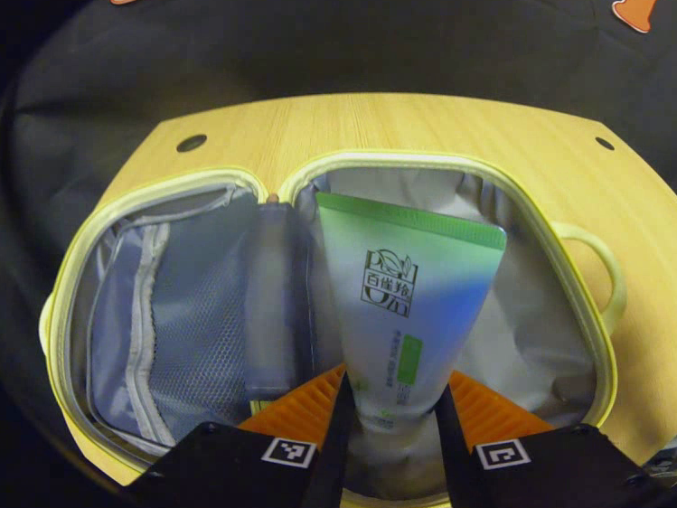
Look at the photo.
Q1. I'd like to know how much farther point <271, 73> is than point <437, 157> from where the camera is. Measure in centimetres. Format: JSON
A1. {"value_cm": 17}

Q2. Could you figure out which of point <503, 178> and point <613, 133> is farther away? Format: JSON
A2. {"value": "point <613, 133>"}

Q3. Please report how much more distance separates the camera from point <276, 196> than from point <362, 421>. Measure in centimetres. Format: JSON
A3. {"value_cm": 11}

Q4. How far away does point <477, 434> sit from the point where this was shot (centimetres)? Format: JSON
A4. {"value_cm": 7}

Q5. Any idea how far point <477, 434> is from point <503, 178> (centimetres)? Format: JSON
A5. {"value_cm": 25}

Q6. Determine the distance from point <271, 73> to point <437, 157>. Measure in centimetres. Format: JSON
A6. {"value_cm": 39}

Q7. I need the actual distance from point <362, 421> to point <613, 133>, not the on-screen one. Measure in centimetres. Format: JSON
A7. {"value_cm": 96}

